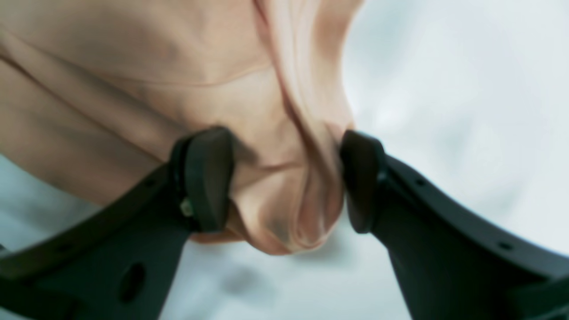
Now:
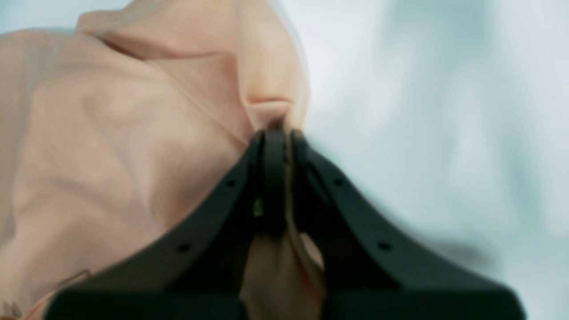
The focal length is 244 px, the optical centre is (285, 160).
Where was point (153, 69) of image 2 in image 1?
out of view
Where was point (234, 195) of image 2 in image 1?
on the gripper
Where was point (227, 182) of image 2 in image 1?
on the gripper
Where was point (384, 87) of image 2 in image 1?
out of view
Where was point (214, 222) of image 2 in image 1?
on the gripper
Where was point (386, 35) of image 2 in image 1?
out of view
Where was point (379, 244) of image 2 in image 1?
on the gripper
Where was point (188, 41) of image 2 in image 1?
out of view
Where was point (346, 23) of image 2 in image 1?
out of view
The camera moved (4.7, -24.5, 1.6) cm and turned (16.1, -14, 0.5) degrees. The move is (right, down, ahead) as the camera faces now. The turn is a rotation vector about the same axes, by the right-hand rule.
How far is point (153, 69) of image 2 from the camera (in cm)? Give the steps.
In image 1: out of view, so can't triangulate
Depth by eye ≈ 14.1 cm
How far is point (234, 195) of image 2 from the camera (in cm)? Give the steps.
In image 1: it moves with the camera, so can't triangulate
Depth by eye ≈ 7.8 cm
